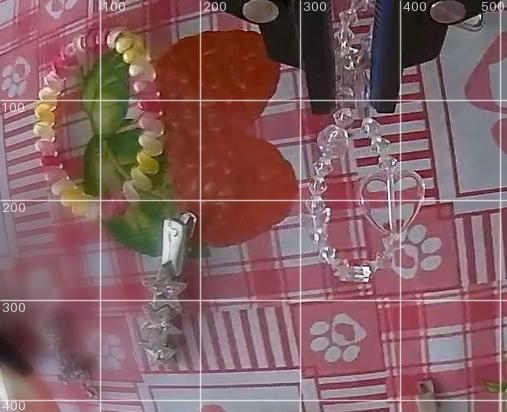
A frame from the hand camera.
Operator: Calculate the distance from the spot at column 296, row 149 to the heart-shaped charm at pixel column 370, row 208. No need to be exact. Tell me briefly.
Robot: Roughly 31 mm in a straight line.
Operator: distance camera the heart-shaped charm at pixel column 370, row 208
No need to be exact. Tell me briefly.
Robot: Depth: 146 mm.
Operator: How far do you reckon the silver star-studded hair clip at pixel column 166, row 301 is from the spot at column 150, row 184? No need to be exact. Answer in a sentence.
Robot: It comes to 42 mm.
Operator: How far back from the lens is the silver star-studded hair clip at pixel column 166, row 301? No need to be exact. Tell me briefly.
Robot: Approximately 160 mm.
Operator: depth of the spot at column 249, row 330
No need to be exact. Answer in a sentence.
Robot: I'd estimate 162 mm.
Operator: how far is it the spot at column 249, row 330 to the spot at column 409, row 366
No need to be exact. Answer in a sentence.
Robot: The distance is about 59 mm.
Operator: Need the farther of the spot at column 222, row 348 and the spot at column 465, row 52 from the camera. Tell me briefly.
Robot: Looks like the spot at column 222, row 348.
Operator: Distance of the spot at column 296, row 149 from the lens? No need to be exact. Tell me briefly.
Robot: Somewhere near 151 mm.
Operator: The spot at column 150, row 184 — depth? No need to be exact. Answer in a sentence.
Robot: I'd say 163 mm.
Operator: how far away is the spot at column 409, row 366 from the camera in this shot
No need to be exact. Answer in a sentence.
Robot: It's 147 mm away.
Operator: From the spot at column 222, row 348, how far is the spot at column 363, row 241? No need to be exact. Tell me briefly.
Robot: Roughly 67 mm.
